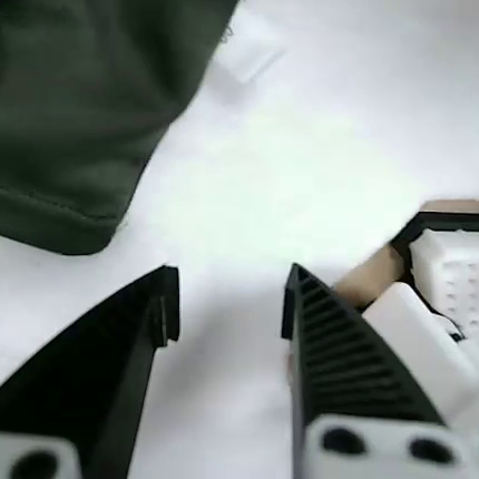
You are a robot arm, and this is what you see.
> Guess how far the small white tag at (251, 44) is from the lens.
14.7 centimeters.
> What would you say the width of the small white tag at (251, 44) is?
1.6 centimeters.
